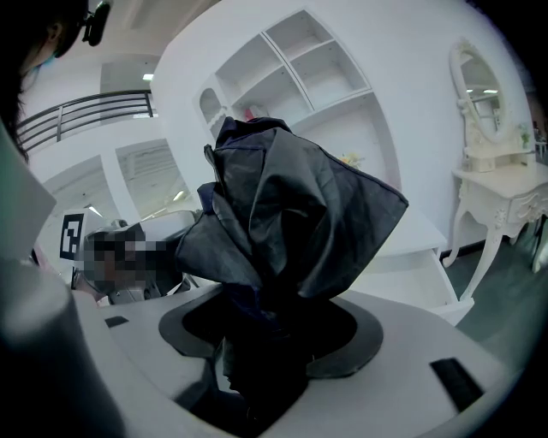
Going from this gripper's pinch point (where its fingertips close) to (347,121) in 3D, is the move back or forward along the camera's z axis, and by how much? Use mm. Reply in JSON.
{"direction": "forward", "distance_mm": 492}

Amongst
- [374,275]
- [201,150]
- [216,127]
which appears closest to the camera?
[374,275]

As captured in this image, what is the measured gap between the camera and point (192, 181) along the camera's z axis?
152.4 cm

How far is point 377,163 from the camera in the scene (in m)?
0.631

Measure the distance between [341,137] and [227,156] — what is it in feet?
2.814

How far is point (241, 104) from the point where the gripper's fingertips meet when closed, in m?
0.962

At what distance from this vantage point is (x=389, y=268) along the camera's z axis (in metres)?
0.356

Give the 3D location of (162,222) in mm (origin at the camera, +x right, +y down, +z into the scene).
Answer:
(-117, 4, 112)

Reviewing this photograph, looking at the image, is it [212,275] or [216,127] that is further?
[216,127]

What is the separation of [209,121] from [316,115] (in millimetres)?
710

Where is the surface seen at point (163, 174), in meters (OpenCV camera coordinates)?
(-2.557, -1.017, 2.381)

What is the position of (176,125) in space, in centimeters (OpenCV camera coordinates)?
(-118.9, -115.1, 116.3)

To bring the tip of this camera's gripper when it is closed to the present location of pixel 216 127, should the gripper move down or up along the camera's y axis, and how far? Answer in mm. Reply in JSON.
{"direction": "up", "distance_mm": 670}

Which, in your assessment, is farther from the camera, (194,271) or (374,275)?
(374,275)

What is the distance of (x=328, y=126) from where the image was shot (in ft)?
2.157

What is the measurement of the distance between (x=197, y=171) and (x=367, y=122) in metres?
1.676

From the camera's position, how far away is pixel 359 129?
590mm

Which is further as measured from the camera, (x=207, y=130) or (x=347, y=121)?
(x=207, y=130)

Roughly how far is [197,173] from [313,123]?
1.378 metres

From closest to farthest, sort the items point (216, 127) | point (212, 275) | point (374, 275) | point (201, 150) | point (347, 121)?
point (212, 275) < point (374, 275) < point (347, 121) < point (216, 127) < point (201, 150)

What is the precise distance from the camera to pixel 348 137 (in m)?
0.638

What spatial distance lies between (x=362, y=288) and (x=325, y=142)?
802 millimetres

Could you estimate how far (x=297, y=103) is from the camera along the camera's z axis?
2.153ft

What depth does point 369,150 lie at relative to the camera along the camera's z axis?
62.0 cm

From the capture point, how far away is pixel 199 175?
1.389m

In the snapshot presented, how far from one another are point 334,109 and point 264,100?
477 mm

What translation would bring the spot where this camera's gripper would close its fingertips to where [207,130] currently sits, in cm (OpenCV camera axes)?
(-46.4, -68.5, 65.5)
